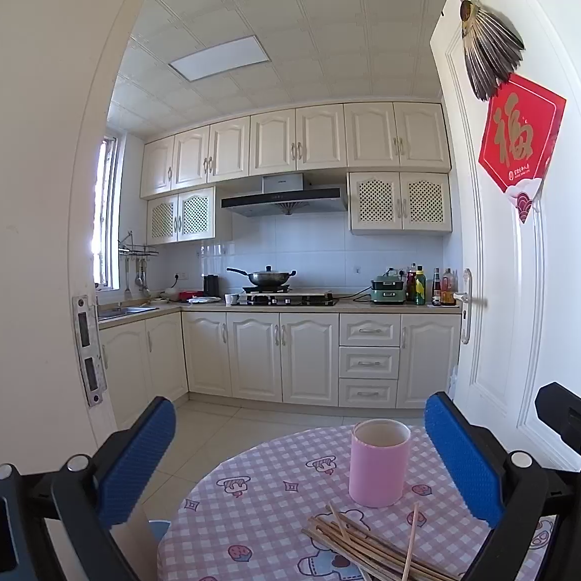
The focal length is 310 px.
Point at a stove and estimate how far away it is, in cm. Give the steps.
Pixel: (255, 295)
Opposite edges: (246, 295), (332, 295)
Size in the image = 332 - 246 = 86 px
True size ~ 63.6 cm
Depth = focal length * true size / size in the image = 310 * 63.6 / 86 = 229.3 cm
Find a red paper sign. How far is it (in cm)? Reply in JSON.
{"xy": [525, 113], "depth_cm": 45.4}
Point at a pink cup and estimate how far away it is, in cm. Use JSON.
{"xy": [380, 460], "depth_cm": 34.7}
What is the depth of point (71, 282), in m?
0.292
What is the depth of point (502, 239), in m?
0.691
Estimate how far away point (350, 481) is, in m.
0.386
